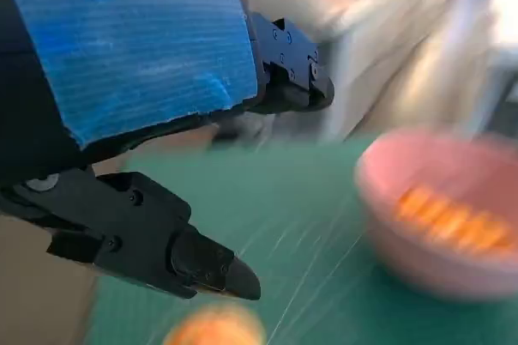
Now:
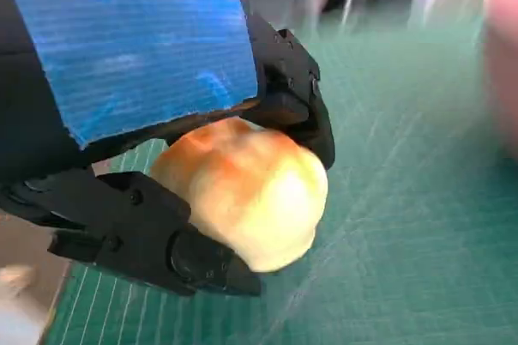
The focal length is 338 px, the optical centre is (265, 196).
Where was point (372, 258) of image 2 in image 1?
[291, 344]
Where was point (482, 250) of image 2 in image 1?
[356, 333]
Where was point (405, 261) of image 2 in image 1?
[311, 344]
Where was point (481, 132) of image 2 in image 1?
[358, 246]
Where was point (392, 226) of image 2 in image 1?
[303, 319]
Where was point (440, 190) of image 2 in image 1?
[333, 291]
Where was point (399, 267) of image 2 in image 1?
out of view
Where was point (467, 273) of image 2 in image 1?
out of view
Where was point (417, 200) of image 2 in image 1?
[318, 299]
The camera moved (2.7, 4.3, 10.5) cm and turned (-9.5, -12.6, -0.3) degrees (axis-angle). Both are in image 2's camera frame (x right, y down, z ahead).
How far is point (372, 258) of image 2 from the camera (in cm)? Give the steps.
In image 1: (291, 344)
Lens distortion: small
Corrected for the turn = (291, 344) rotated by (9.5, 12.6, 0.3) degrees = (364, 286)
Parallax in y = 286 − 258 = 28 px
Pixels from centre = 286 − 196 = 90 px
Depth = (focal length × move down − pixels from centre × move ahead) / parallax = (338 × 4.3 − 90 × 10.5) / 28 = (1453.4 − 945) / 28 = 508.4 / 28 = 18.2 cm
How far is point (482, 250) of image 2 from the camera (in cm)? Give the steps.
In image 1: (356, 333)
Lens distortion: small
Corrected for the turn = (356, 333) rotated by (9.5, 12.6, 0.3) degrees = (434, 281)
Parallax in x = 434 − 482 = -48 px
Pixels from centre = 434 − 265 = 169 px
Depth = (focal length × move right − pixels from centre × move ahead) / parallax = (338 × 2.7 − 169 × 10.5) / (-48) = (912.6 − 1774.5) / (-48) = -861.9 / (-48) = 18.0 cm
